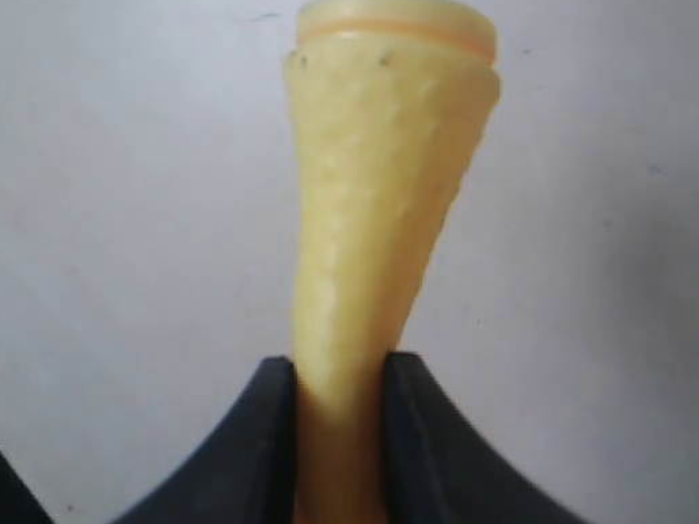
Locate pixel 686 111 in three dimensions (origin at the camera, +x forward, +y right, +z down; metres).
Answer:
(0.175, 0.088, -0.039)

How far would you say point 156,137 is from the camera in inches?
10.03

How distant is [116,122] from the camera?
26.3 cm

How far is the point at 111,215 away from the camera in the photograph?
0.269 meters

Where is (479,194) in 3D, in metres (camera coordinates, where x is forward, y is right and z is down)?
(0.202, 0.039, -0.020)

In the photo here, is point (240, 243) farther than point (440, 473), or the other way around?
point (240, 243)

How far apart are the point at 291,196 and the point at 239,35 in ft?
0.197

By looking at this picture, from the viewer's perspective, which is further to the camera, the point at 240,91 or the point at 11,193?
the point at 11,193

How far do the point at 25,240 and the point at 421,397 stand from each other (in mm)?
249

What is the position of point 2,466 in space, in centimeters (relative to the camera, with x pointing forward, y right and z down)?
(31.2, -15.9, 9.3)

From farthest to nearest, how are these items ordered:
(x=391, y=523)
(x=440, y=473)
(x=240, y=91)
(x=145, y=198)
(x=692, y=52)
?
(x=145, y=198)
(x=240, y=91)
(x=692, y=52)
(x=391, y=523)
(x=440, y=473)

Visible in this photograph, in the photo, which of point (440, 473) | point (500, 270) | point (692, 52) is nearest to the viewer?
point (440, 473)

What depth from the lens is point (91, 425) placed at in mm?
285

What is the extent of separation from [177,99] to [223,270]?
0.219 ft

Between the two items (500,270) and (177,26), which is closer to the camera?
(500,270)

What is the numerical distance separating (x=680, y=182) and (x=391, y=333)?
0.113m

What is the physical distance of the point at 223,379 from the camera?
0.825 ft

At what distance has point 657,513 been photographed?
0.190 m

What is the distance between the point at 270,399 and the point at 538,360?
0.122 m

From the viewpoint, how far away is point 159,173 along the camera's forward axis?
25.6cm

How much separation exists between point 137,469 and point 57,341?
0.214ft

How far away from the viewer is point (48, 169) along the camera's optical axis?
283mm

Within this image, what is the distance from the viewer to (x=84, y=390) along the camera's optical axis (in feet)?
0.937
